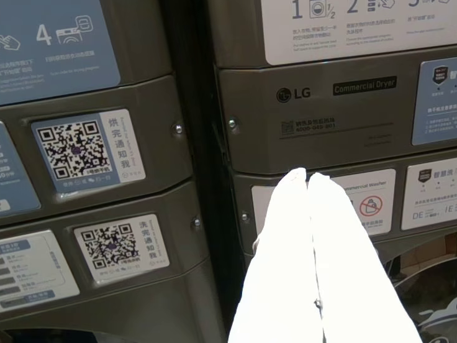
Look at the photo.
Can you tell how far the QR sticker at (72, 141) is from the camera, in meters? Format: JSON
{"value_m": 0.434}

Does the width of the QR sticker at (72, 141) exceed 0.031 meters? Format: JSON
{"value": true}

